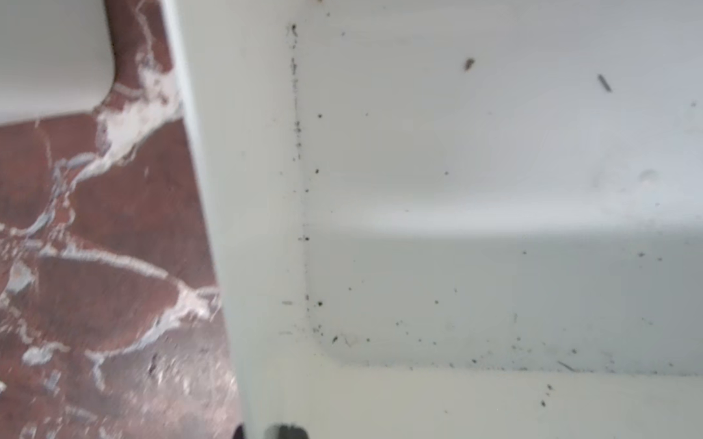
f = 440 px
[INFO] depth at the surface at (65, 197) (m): 0.151
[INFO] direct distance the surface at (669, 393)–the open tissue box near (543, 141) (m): 0.084
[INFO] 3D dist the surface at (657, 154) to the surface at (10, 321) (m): 0.237
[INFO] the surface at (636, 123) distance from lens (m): 0.145
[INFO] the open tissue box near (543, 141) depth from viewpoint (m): 0.145
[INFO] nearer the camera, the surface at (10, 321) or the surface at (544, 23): surface at (544, 23)
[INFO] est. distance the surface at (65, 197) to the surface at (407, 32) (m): 0.134
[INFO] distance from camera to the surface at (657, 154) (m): 0.147
